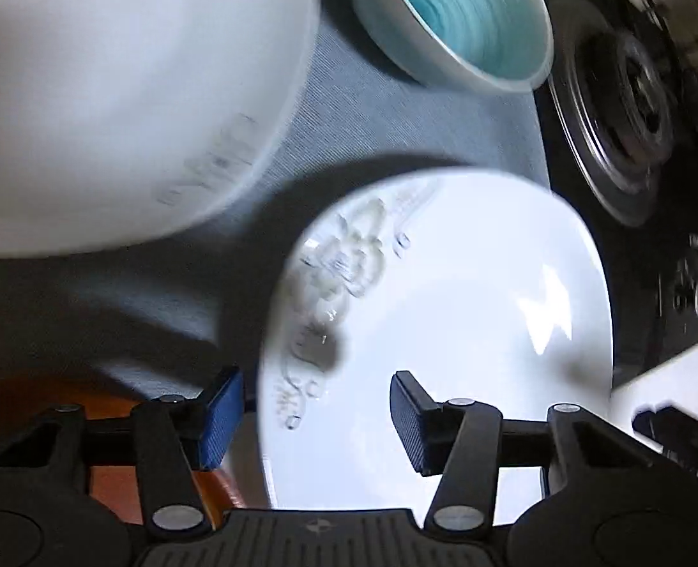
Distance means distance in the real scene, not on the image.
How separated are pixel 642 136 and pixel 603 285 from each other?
0.462 feet

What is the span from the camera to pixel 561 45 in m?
0.281

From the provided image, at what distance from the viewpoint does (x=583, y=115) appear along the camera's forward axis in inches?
11.15

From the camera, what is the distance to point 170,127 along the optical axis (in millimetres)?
133

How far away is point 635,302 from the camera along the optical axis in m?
0.334

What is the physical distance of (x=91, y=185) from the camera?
12.3cm

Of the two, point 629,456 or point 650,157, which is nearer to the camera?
point 629,456

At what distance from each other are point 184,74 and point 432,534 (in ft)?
0.467

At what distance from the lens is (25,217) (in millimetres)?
113

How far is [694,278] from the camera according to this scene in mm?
422

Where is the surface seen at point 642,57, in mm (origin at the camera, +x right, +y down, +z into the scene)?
(233, -173, 293)

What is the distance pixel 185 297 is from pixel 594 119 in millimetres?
288

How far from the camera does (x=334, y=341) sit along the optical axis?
159 millimetres

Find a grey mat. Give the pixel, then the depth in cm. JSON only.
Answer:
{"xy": [421, 120], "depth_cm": 20.9}

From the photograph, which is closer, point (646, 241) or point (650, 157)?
point (650, 157)

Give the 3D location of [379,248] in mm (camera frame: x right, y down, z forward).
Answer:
(11, -12, 169)

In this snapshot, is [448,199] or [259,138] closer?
[259,138]

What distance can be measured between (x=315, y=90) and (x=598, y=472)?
0.165m
